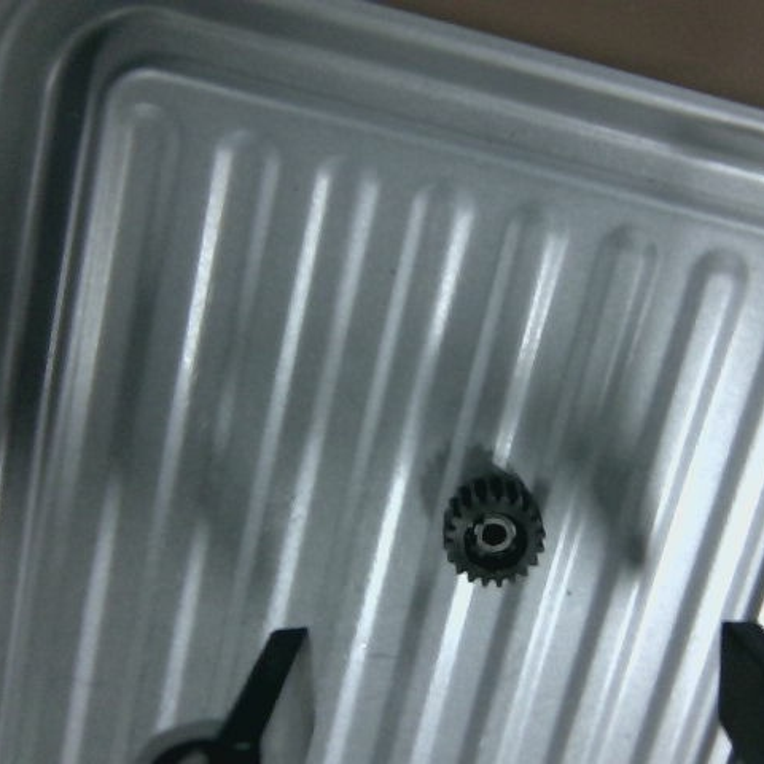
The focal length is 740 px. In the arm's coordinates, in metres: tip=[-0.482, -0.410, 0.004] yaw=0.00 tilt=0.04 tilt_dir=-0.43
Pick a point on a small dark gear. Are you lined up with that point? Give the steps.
Small dark gear: pixel (494, 537)
Spot straight below the gripper: (506, 627)
Gap right in the picture ≈ -0.004 m
Gap up in the picture ≈ 0.025 m
Picture right, in the arm's axes = (cos(yaw), sin(yaw)) = (cos(0.00), sin(0.00)) = (1.000, 0.000)
Picture up, in the arm's axes = (-sin(yaw), cos(yaw)) = (0.000, 1.000)
Move = gap right · picture right + gap up · picture up = -0.004 · (1.000, 0.000) + 0.025 · (0.000, 1.000) = (-0.004, 0.025) m
New position = tip + move = (-0.482, -0.410) + (-0.004, 0.025) = (-0.486, -0.385) m
Distance to move = √((-0.004)² + 0.025²) = 0.025 m
Lined up (within 0.02 m)? 0.025 ≥ 0.02, so no
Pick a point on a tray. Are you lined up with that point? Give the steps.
Tray: pixel (185, 239)
Spot straight below the gripper: (506, 627)
Gap right in the picture ≈ -0.067 m
Gap up in the picture ≈ 0.089 m
Picture right, in the arm's axes = (cos(yaw), sin(yaw)) = (cos(0.00), sin(0.00)) = (1.000, 0.000)
Picture up, in the arm's axes = (-sin(yaw), cos(yaw)) = (0.000, 1.000)
Move = gap right · picture right + gap up · picture up = -0.067 · (1.000, 0.000) + 0.089 · (0.000, 1.000) = (-0.067, 0.089) m
New position = tip + move = (-0.482, -0.410) + (-0.067, 0.089) = (-0.549, -0.321) m
Distance to move = √((-0.067)² + 0.089²) = 0.111 m
Lined up (within 0.02 m)? 0.111 ≥ 0.02, so no
